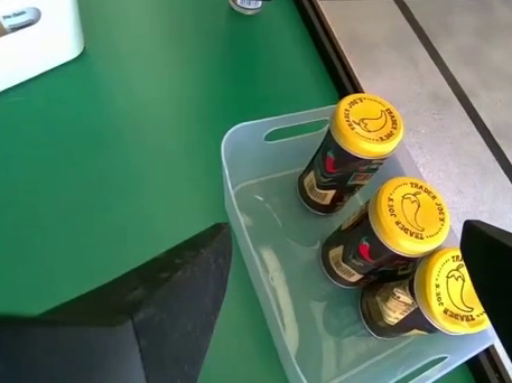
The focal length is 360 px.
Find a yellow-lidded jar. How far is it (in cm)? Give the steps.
Pixel: (362, 138)
Endpoints: (323, 141), (376, 170)
Size in the image = √((376 - 323)² + (170 - 141)²) = 60 px
Physical size ≈ 4.4 cm
Distance = focal length · physical size / size in the image = 360 · 4.4 / 60 = 26.4 cm
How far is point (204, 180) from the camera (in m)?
0.316
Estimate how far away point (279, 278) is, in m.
0.295
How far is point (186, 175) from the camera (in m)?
0.314
